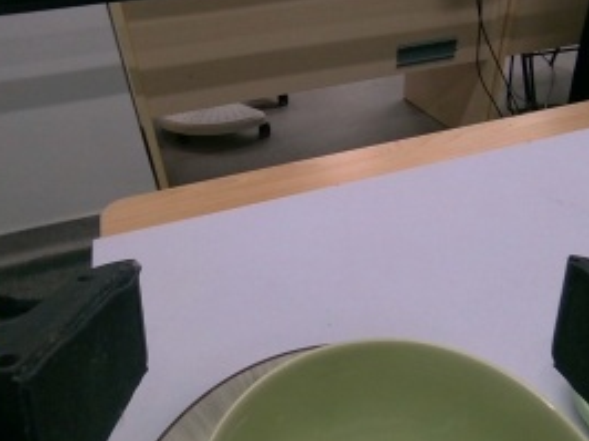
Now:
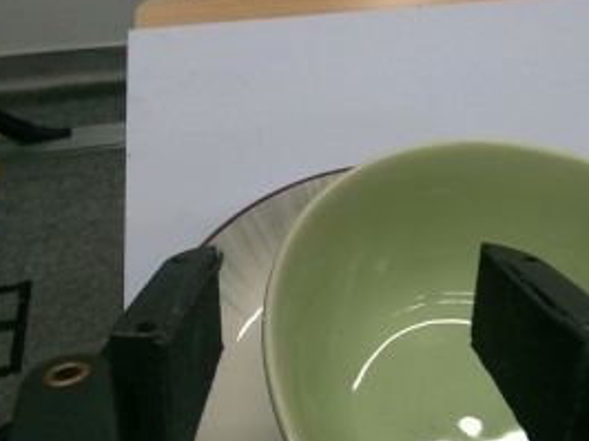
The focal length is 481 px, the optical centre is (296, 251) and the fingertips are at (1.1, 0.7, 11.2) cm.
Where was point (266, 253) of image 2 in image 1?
[205, 436]
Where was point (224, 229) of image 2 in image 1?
[171, 429]
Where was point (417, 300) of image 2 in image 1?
out of view
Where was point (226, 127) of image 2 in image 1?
[179, 320]
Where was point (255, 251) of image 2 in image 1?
[196, 438]
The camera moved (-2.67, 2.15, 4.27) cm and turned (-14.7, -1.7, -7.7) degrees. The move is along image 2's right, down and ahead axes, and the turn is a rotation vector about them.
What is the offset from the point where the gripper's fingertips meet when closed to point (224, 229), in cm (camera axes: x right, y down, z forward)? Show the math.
Match in image 1: (171, 429)
Lens distortion: small
Corrected for the turn = (171, 429) rotated by (14.7, 1.7, 7.7) degrees = (179, 282)
Shift in y = 282 - 229 = 53 px
Pixels from centre = 282 - 251 = 31 px
Depth = (focal length * move down - pixels from centre * move ahead) / shift = (481 * 2.15 - 31 * 4.27) / 53 = (1034.15 - 132.37) / 53 = 901.78 / 53 = 17.0 cm
Right of the camera = (x - centre x) * depth / focal length = (224 - 296) * 17.0 / 481 = -2.5 cm
Down from the camera = (y - centre y) * depth / focal length = (229 - 251) * 17.0 / 481 = -0.8 cm
From the fingertips = (right, down, depth) - fingertips = (-2.5, -0.8, 17.0) - (1.1, 0.7, 11.2) = (-3.6, -1.5, 5.8) cm
Between the fingers? no
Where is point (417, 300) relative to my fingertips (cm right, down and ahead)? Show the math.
Match in image 1: out of view, so can't triangulate
Depth ≈ 16.5 cm
Right of the camera = (x - centre x) * depth / focal length = (417 - 296) * 16.5 / 481 = 4.2 cm
Down from the camera = (y - centre y) * depth / focal length = (300 - 251) * 16.5 / 481 = 1.7 cm
From the fingertips = (right, down, depth) - fingertips = (4.2, 1.7, 16.5) - (1.1, 0.7, 11.2) = (3.1, 1.0, 5.3) cm
Between the fingers? no
